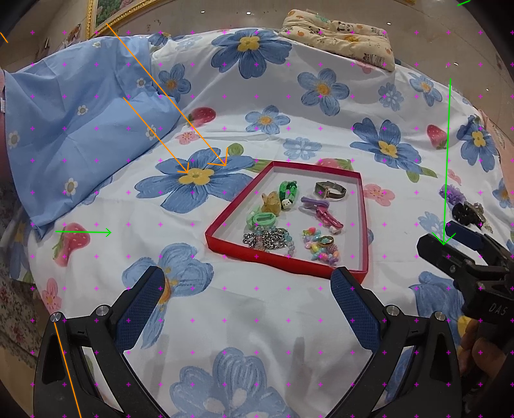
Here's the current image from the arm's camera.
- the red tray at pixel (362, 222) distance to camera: 10 inches.
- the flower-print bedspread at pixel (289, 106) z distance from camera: 23 inches.
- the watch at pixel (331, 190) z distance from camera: 15 inches.
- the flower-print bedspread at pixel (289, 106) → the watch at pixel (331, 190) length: 14 inches.
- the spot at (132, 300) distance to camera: 3 inches.
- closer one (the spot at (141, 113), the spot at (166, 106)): The spot at (141, 113).
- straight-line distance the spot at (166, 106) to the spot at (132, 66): 11 inches.
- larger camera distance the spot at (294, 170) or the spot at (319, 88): The spot at (319, 88).
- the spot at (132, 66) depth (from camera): 21 inches.
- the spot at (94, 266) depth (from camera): 9 inches.
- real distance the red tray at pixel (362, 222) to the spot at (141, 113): 26 inches.
